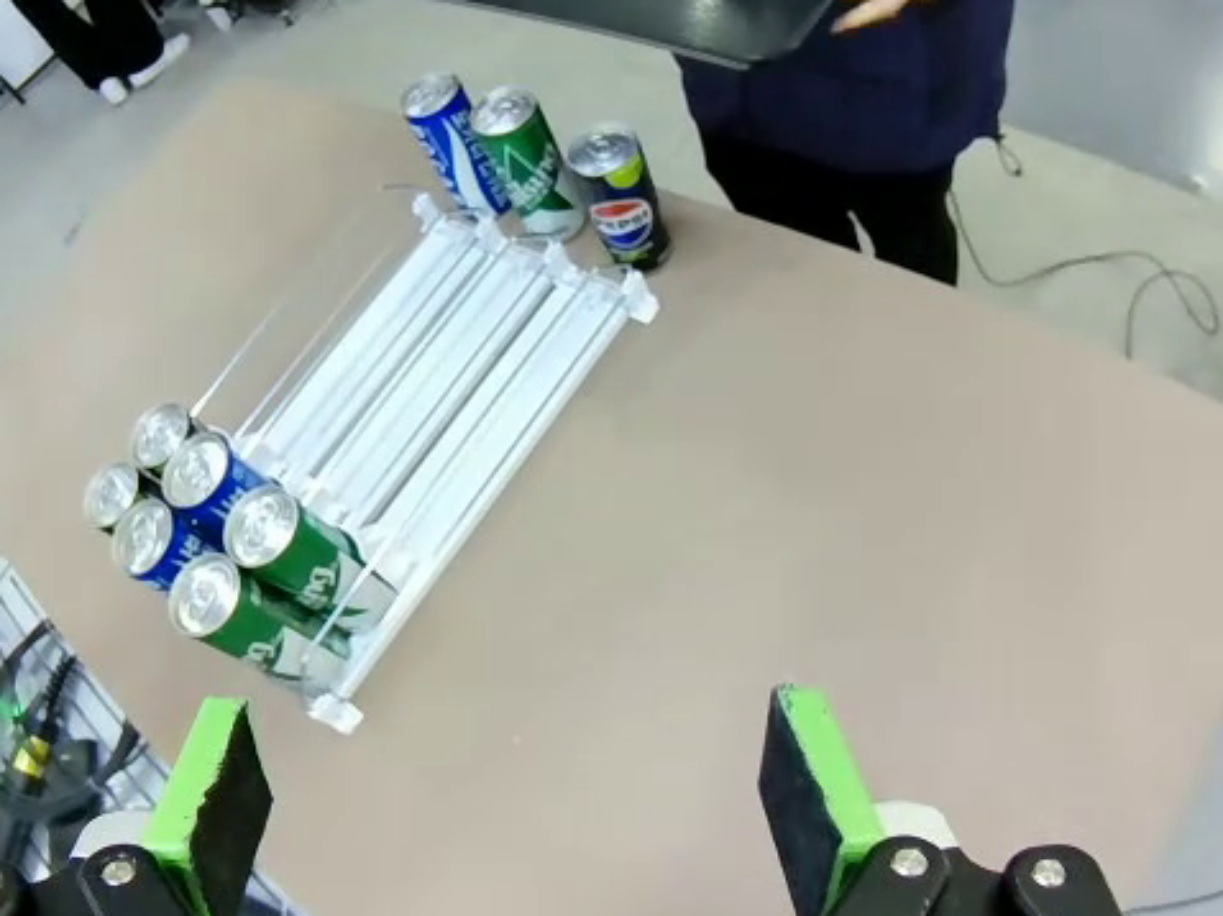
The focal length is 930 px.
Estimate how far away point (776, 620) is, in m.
0.536
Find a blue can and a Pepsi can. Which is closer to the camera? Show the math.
Blue can: pixel (433, 103), depth ≈ 68.4 cm
Pepsi can: pixel (610, 154), depth ≈ 61.4 cm
Comparison: 61.4 < 68.4
Answer: Pepsi can
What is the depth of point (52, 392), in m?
0.893
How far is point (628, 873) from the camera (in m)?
0.490
